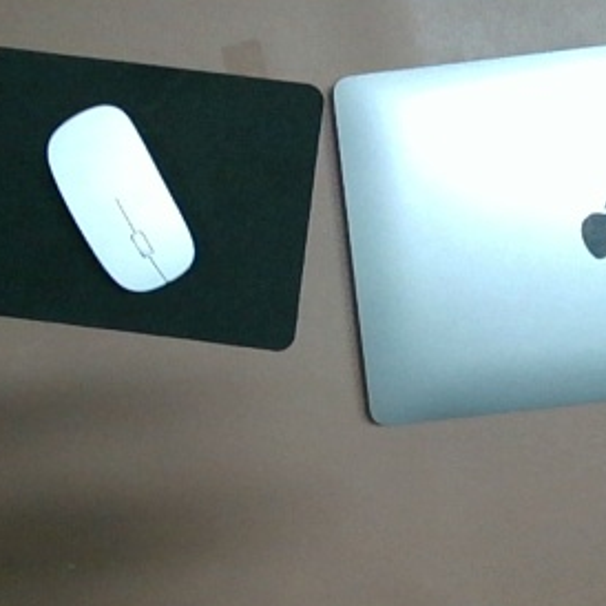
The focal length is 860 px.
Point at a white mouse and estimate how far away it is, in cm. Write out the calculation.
Location: (111, 184)
Edge pixels: (74, 115), (163, 283)
Span in pixels = sqrt((163 - 74)**2 + (283 - 115)**2) = 190 px
Actual span ~ 11.1 cm
Depth = focal length * actual span / span in pixels = 860 * 11.1 / 190 = 50.2 cm
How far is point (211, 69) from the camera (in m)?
0.510
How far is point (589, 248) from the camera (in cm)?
51.3
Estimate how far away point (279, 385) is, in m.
0.533
